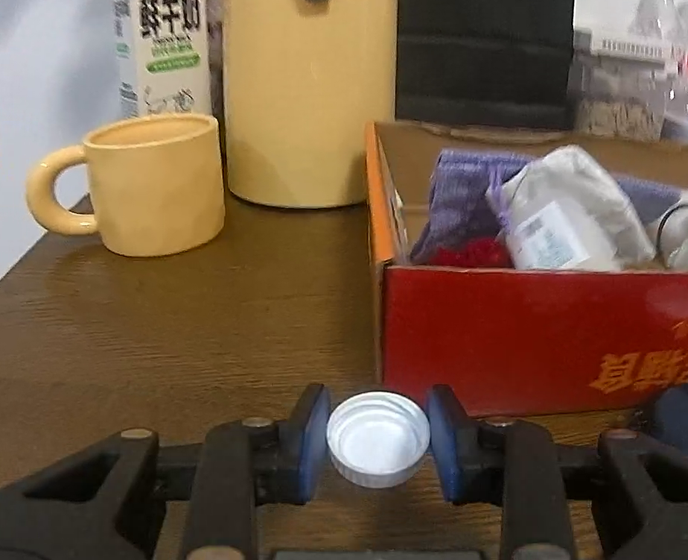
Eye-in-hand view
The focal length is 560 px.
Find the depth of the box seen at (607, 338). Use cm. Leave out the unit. 19.2
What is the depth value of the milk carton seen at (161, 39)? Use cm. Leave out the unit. 43.1
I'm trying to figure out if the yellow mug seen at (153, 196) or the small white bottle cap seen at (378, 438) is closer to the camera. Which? small white bottle cap
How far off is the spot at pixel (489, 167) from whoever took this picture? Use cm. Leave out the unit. 25.7
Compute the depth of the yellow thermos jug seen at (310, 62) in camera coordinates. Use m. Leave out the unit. 0.364
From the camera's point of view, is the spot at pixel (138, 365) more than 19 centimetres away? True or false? True.
